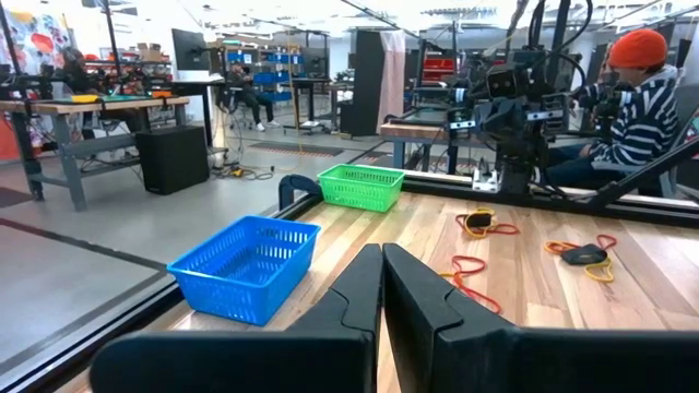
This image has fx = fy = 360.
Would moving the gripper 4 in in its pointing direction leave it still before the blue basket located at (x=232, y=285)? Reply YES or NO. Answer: YES.
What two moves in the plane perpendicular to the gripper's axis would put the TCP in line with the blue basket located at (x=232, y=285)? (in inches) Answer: 4.9 left, then 5.3 down
